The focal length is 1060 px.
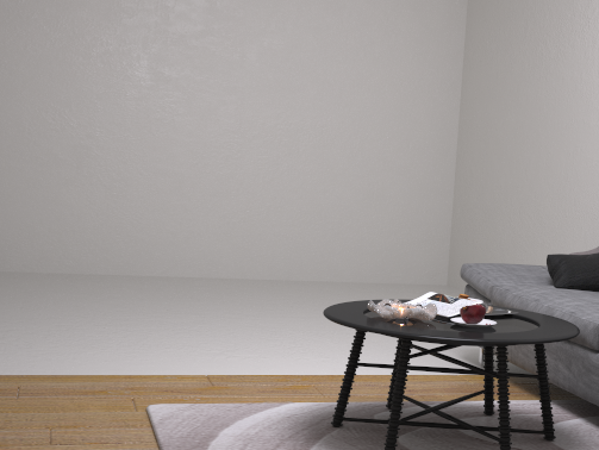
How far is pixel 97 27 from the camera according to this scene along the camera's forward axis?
8.17 metres

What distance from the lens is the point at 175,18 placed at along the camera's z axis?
27.2 feet

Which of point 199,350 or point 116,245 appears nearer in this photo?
point 199,350

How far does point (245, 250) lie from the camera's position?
855 centimetres

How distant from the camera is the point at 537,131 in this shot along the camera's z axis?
24.0 ft

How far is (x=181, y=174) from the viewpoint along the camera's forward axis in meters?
8.39

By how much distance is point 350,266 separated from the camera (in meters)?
8.75

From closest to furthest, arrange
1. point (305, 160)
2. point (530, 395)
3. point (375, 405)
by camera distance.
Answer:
point (375, 405) < point (530, 395) < point (305, 160)

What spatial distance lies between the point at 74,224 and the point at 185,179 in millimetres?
882

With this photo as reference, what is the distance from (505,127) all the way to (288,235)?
1.97 meters

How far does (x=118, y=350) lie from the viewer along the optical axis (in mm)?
5334

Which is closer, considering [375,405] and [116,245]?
[375,405]

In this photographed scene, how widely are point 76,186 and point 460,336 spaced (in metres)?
5.30

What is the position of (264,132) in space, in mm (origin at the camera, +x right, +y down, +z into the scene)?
(-271, -739, 8511)

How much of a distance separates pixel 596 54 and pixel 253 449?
13.1ft

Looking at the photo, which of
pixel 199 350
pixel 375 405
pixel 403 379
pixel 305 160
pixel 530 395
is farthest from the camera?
pixel 305 160

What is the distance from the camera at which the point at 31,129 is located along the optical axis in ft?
26.7

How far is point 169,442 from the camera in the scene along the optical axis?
3.66 metres

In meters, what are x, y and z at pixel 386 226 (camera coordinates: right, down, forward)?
(0.72, 0.02, 8.78)

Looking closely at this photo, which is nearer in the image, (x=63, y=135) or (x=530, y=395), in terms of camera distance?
(x=530, y=395)

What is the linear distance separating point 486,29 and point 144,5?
105 inches

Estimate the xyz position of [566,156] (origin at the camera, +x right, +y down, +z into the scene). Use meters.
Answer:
(1.77, -0.45, 6.86)

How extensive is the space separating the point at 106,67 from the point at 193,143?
0.86 m
